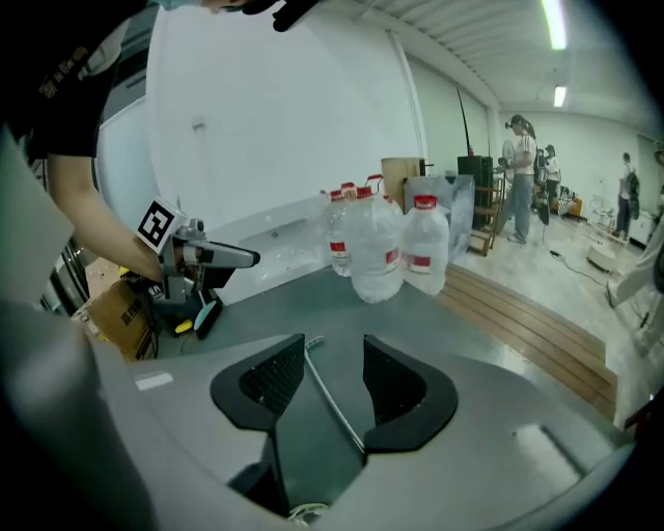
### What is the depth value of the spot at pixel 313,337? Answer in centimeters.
approx. 61.9 cm

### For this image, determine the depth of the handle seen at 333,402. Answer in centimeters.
approx. 36.5 cm

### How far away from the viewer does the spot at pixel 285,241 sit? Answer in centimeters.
approx. 101.0 cm

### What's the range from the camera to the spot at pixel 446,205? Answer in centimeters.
approx. 105.4 cm

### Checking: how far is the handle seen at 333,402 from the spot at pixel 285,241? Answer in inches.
approx. 35.4 in

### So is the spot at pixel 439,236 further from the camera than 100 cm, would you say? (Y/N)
N

